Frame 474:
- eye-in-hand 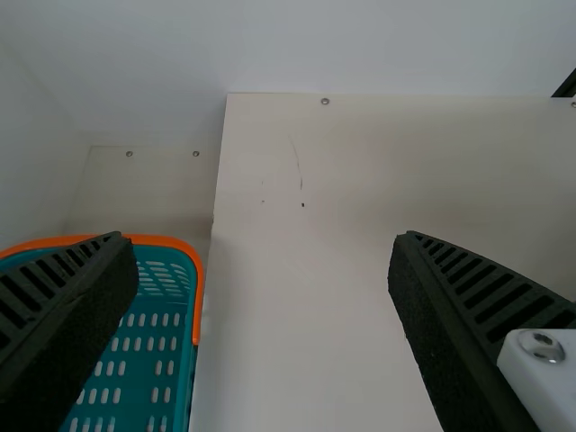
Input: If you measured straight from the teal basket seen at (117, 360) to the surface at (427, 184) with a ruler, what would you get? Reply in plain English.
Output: 49.8 cm
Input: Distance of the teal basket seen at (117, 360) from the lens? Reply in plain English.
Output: Its depth is about 45.6 cm.
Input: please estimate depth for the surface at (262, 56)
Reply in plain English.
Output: Somewhere near 54.9 cm.
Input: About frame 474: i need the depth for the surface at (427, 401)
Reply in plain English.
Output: 39.0 cm, roughly.
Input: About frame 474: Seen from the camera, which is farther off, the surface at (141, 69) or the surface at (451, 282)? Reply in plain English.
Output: That's the surface at (141, 69).
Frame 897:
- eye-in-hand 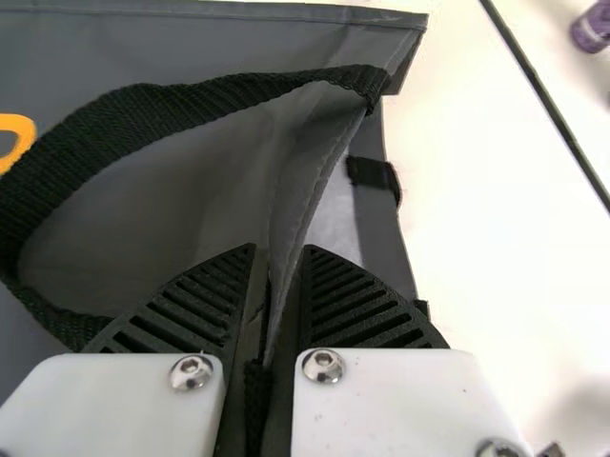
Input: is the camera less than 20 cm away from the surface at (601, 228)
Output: no
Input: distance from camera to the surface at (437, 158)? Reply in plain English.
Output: That's 42.3 cm.
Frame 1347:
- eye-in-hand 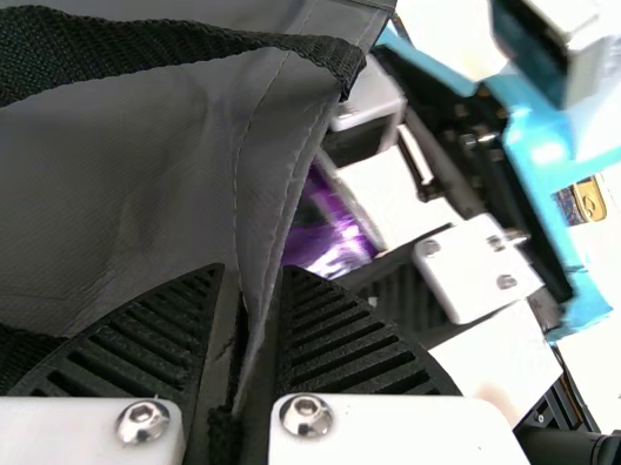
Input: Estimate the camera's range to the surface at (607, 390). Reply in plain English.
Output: Somewhere near 61.7 cm.
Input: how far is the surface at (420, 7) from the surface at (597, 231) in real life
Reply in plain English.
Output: It's about 41.9 cm.
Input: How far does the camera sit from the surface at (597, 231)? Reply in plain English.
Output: Roughly 70.2 cm from the viewpoint.
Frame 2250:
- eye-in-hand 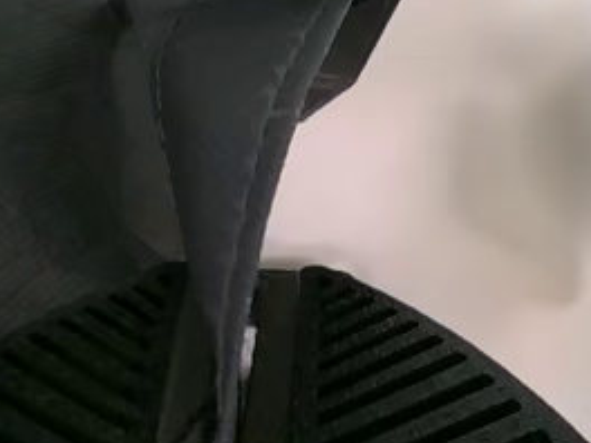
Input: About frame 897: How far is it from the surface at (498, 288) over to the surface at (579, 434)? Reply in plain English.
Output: 16.0 cm
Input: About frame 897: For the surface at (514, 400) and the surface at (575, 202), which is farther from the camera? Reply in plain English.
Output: It would be the surface at (575, 202).
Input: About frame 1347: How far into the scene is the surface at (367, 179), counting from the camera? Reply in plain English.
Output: Maybe 47.2 cm.
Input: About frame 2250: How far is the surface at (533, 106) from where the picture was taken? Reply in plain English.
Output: That's 49.9 cm.
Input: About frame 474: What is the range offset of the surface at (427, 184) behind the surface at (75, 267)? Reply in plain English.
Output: 43.7 cm more distance.
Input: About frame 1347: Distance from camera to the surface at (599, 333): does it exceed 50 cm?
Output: yes
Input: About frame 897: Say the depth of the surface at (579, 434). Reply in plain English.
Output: Maybe 37.1 cm.
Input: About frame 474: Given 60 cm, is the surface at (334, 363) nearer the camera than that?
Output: yes
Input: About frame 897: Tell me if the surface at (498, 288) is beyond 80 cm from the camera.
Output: no
